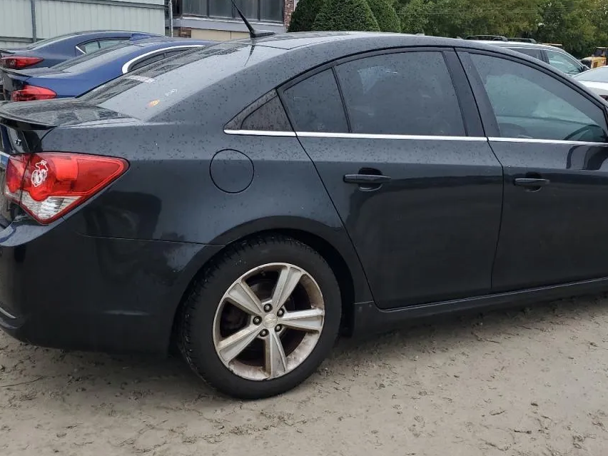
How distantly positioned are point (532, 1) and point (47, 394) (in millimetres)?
66983

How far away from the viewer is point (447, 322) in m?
4.57

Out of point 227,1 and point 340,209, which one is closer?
point 340,209

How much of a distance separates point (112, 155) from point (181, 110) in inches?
15.7

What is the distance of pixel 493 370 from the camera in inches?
153

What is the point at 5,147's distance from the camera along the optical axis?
341 cm

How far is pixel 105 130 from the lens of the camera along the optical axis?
3.18m

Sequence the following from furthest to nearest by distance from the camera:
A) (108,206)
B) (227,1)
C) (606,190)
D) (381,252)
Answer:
(227,1) > (606,190) > (381,252) > (108,206)

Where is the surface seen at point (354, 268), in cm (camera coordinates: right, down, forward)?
(24, 19, 358)

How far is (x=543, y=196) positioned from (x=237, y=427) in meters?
2.02

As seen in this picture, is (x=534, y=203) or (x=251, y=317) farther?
(x=534, y=203)

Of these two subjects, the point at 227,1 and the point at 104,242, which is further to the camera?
the point at 227,1

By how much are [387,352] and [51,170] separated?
6.58 ft

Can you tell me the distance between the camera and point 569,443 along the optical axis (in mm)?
3203

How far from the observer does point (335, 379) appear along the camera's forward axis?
3794mm

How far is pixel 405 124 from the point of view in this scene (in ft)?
12.3

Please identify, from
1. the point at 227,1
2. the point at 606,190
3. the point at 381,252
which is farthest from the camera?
the point at 227,1

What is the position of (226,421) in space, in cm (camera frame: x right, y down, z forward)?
(-33, 83, 334)

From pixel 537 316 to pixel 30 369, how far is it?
2915mm

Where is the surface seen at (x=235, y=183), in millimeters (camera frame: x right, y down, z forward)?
(-289, -190, 3257)

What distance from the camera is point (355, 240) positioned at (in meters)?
3.54

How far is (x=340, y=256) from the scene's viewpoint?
3.55 m

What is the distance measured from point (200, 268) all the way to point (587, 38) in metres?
76.2
